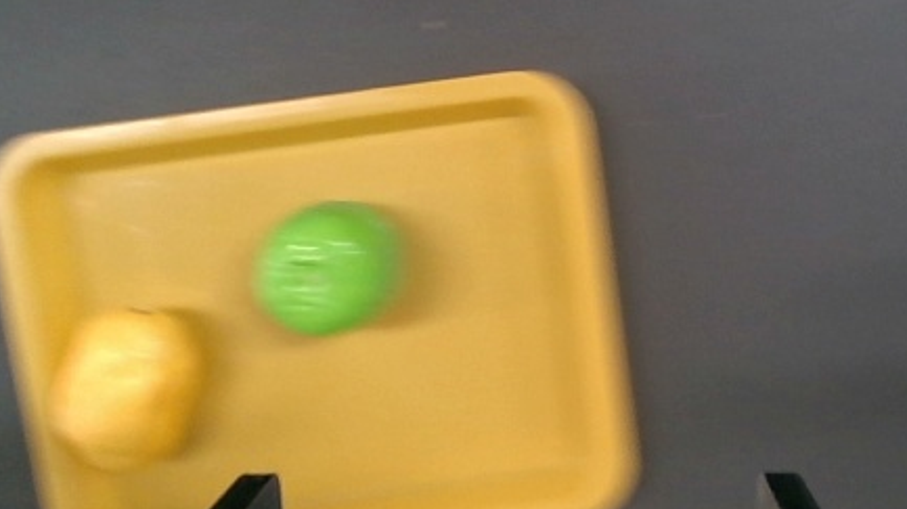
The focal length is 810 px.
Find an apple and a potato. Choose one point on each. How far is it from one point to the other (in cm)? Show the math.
Apple: pixel (327, 269), depth ~ 43.1 cm
Potato: pixel (130, 386), depth ~ 43.1 cm
Gap in the image plane ~ 12.4 cm
Depth gap = 43.1 - 43.1 = 0.0 cm
Total distance = sqrt(gap in the image plane**2 + depth gap**2) = sqrt(12.4**2 + 0.0**2) = 12.4 cm
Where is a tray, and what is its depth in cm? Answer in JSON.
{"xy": [554, 361], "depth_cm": 48.9}
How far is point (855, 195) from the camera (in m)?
0.500
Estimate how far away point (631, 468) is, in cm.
50.8
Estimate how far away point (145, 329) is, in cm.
44.0
